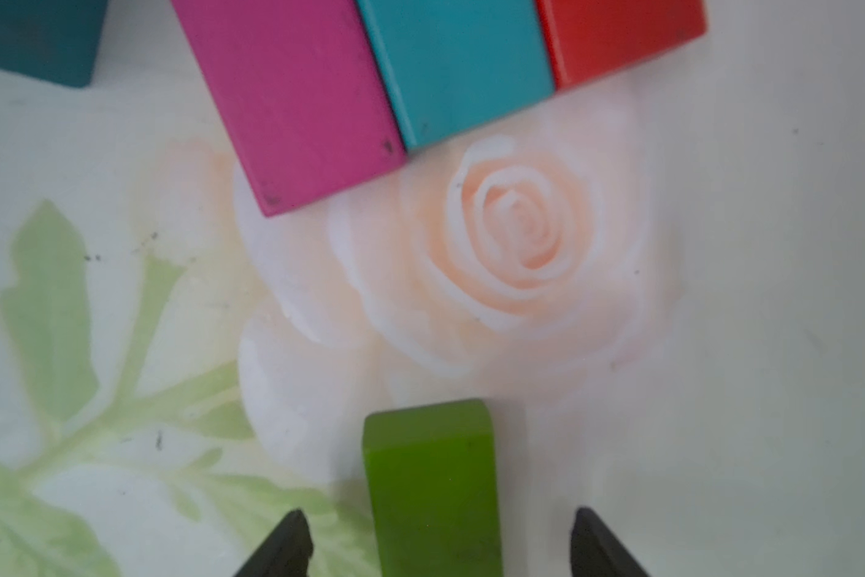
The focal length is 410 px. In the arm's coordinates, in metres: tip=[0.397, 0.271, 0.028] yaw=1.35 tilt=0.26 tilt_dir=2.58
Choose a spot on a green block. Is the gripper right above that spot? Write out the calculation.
Green block: at (432, 482)
Where the gripper would land: (440, 515)
Gap right in the image ~ -0.002 m
Gap up in the image ~ 0.009 m
Image right, in the arm's axes = (cos(yaw), sin(yaw)) = (cos(1.35), sin(1.35)) = (0.219, 0.976)
Image up, in the arm's axes = (-sin(yaw), cos(yaw)) = (-0.976, 0.219)
Move = gap right * image right + gap up * image up = -0.002 * (0.219, 0.976) + 0.009 * (-0.976, 0.219) = (-0.009, 0.000) m
Target = tip + move = (0.397, 0.271) + (-0.009, 0.000) = (0.388, 0.271) m
Distance to move = sqrt((-0.009)**2 + 0.000**2) = 0.009 m
Lined up (within 0.02 m)? 0.009 < 0.02, so yes
